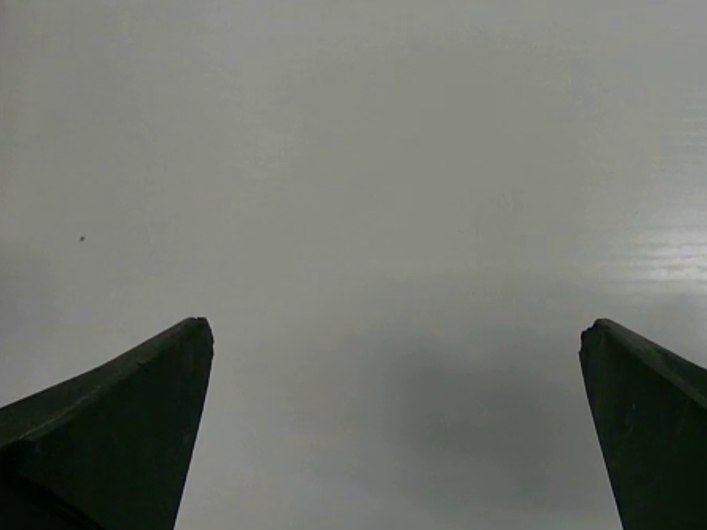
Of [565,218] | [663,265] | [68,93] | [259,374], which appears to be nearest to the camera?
[663,265]

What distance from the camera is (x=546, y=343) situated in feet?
0.898

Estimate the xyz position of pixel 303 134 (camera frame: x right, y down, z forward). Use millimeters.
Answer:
(-27, -72, 343)

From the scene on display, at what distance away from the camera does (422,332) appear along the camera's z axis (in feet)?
0.992

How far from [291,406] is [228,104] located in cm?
17.8

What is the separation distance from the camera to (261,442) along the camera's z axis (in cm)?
34.2

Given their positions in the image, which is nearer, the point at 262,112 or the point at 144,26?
the point at 262,112

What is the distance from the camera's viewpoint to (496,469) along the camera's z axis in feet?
0.921

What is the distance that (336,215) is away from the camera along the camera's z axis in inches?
12.98

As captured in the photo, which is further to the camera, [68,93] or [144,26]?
[68,93]

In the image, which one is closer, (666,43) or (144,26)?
(666,43)

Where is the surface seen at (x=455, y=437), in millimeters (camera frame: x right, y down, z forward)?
(48, 81, 291)

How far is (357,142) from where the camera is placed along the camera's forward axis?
1.074 feet

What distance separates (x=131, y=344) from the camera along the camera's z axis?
1.287ft

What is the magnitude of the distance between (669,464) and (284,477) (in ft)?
0.862

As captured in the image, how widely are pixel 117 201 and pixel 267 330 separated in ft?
0.469

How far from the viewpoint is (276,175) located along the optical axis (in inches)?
13.79

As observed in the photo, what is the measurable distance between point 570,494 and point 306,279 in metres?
0.166

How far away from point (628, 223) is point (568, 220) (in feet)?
0.085

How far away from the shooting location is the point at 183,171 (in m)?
0.383

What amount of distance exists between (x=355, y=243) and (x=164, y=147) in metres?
0.149

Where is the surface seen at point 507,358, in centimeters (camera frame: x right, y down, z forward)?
(7.1, 4.3, 28.2)

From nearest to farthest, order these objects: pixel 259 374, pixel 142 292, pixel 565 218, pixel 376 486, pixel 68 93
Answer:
pixel 565 218 → pixel 376 486 → pixel 259 374 → pixel 142 292 → pixel 68 93
